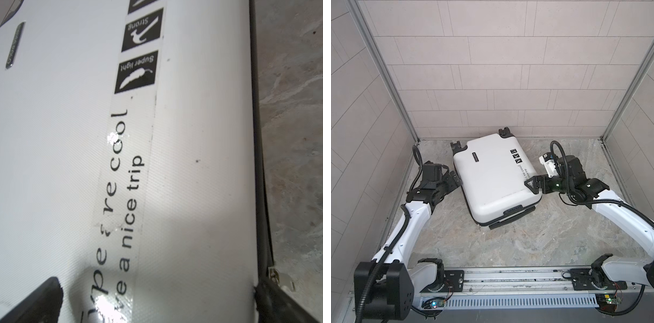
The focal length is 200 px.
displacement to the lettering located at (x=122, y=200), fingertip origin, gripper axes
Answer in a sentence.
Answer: Travel 1.3 centimeters to the left, 3.8 centimeters up and 1.4 centimeters forward.
